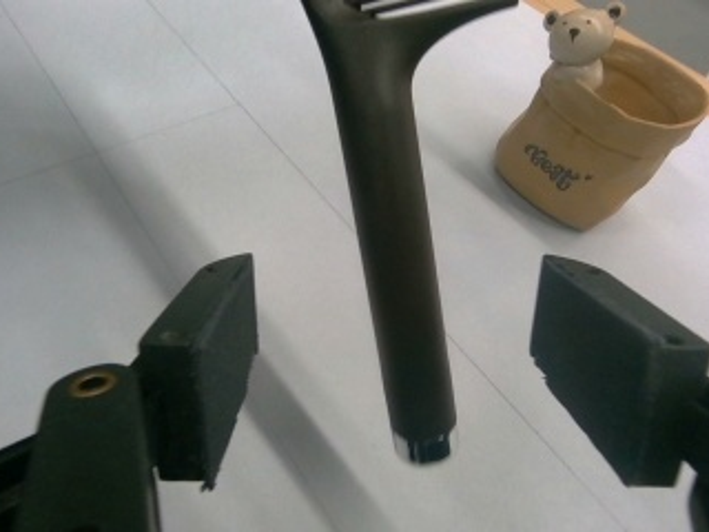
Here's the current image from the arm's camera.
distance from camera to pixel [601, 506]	19.4cm
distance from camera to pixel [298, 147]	29.6cm
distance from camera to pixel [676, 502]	19.9cm
